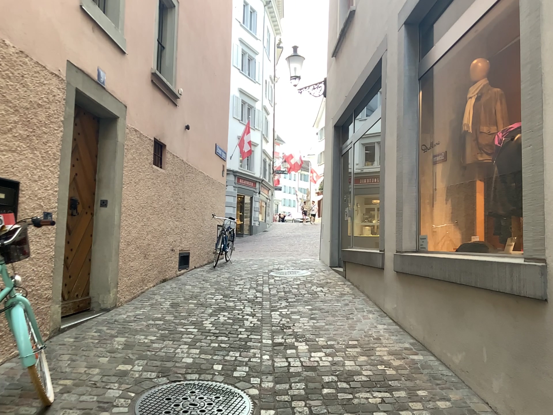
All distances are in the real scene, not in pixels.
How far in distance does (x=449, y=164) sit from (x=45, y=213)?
12.3ft

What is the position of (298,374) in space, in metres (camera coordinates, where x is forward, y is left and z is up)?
(3.27, -0.19, -1.18)

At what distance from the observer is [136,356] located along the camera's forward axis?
347 centimetres

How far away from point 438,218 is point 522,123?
219cm

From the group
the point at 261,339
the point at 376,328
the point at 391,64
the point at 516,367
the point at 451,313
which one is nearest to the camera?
the point at 516,367

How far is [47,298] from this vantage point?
3.77 m

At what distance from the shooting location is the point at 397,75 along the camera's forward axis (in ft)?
15.4

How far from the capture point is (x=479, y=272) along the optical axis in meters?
2.85

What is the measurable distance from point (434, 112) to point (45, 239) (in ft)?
12.4

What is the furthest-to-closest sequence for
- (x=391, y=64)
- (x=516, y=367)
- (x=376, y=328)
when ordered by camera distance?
(x=391, y=64) → (x=376, y=328) → (x=516, y=367)

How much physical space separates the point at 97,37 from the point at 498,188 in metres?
4.12

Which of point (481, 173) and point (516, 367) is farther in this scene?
point (481, 173)

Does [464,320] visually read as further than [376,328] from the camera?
No

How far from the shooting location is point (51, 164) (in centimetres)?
377

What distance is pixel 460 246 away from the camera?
434 centimetres

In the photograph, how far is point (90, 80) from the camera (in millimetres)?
4574

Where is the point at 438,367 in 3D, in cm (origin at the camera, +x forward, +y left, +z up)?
(334, -121, -116)

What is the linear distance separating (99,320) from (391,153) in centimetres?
333

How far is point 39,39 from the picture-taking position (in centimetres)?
355

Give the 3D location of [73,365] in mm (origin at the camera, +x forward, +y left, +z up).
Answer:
(3219, 1387, -1100)

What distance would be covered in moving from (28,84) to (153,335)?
226cm

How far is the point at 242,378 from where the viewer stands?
3.19 m
